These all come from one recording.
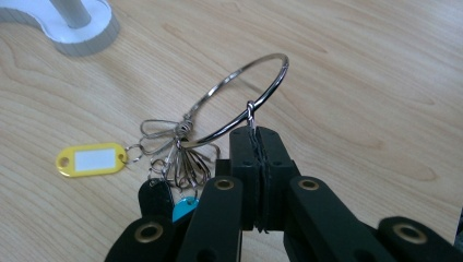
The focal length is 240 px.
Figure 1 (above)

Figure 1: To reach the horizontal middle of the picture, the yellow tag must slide right.
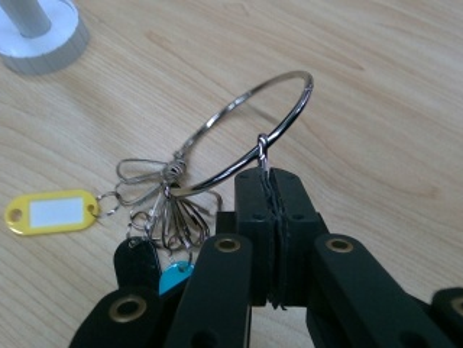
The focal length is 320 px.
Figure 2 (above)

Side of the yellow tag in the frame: left.
